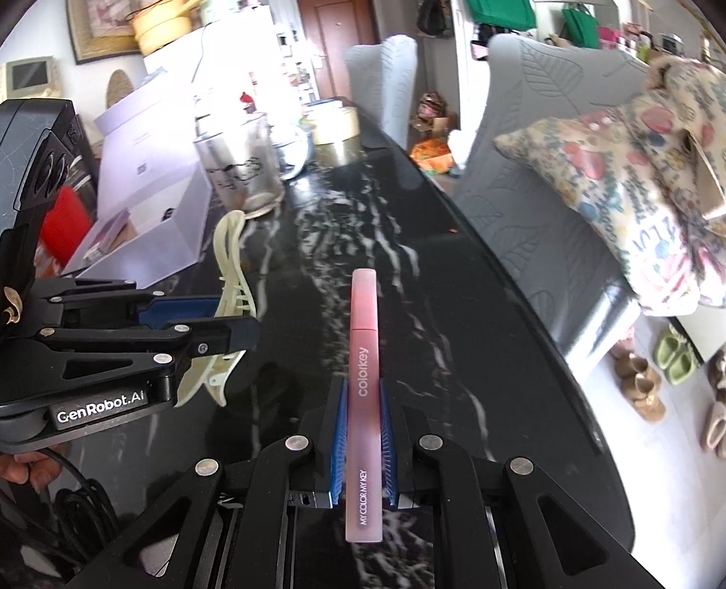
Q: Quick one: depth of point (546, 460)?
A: Approximately 4.4 in
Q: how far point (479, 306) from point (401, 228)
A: Approximately 4.2 in
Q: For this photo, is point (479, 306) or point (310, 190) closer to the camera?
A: Point (479, 306)
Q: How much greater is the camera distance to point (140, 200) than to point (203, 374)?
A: Approximately 9.8 in
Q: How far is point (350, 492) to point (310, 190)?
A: Approximately 12.8 in
